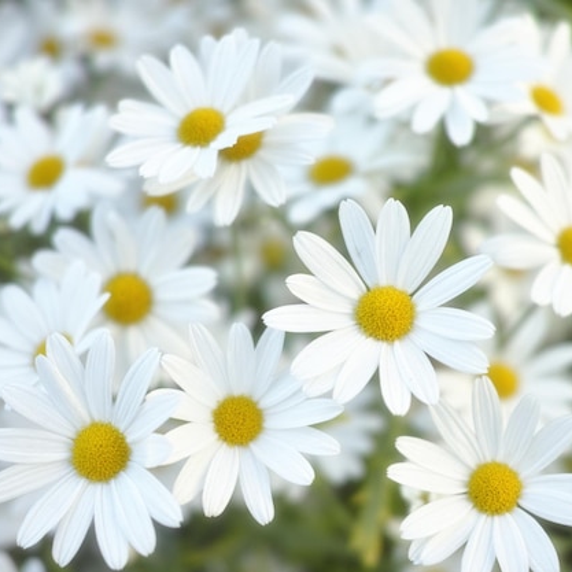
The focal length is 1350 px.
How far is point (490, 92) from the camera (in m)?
0.368
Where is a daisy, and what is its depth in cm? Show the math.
Location: (382, 306)
Edge pixels: (269, 325), (483, 273)
Size in pixels = √((483 - 269)² + (325 - 273)²) = 220 px
Physical size ≈ 5.2 cm
Distance = focal length · physical size / size in pixels = 1350 · 5.2 / 220 = 31.9 cm
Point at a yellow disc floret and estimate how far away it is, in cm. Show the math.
Location: (100, 451)
Edge pixels: (85, 478), (114, 425)
Size in pixels = √((114 - 85)² + (478 - 425)²) = 60 px
Physical size ≈ 1.4 cm
Distance = focal length · physical size / size in pixels = 1350 · 1.4 / 60 = 31.5 cm
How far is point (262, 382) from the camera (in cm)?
32.0
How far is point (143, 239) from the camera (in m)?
0.361
